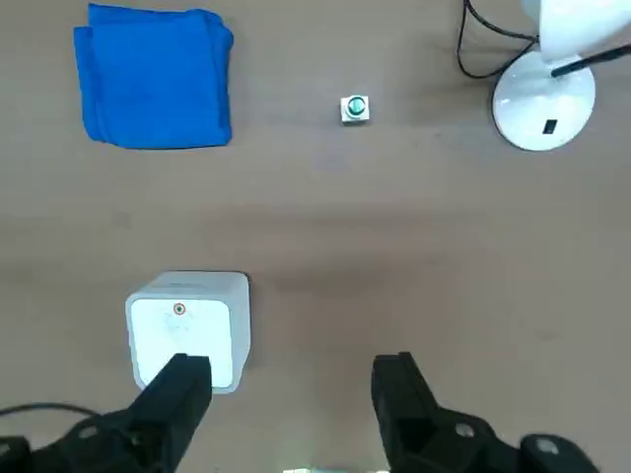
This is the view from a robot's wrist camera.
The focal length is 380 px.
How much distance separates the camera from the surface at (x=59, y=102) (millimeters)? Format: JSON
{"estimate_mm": 563}

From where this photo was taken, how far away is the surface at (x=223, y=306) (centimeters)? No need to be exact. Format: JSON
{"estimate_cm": 50}

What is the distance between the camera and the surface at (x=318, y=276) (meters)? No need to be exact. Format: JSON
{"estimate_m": 0.62}

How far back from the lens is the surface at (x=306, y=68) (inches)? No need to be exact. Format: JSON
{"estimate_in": 21}

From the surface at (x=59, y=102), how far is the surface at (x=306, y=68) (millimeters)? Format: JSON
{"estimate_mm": 371}

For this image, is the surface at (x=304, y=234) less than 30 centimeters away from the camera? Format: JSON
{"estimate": false}

